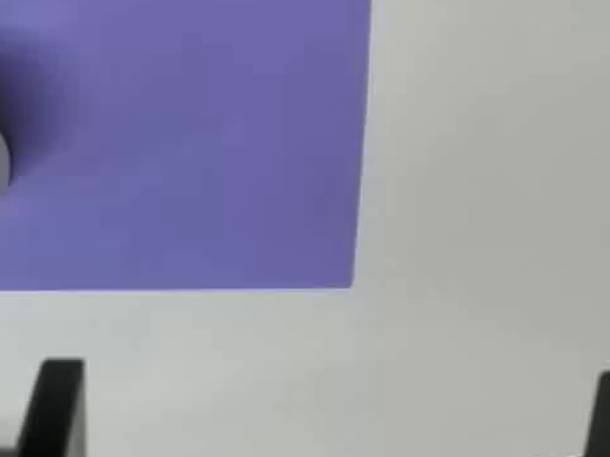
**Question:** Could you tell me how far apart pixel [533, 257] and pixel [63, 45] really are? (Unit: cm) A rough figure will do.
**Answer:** Best guess: 33 cm.

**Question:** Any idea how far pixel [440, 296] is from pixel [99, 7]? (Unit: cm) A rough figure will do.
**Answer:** It comes to 30 cm.

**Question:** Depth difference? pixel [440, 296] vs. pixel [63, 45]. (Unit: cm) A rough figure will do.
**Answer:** Depth difference is 11 cm.

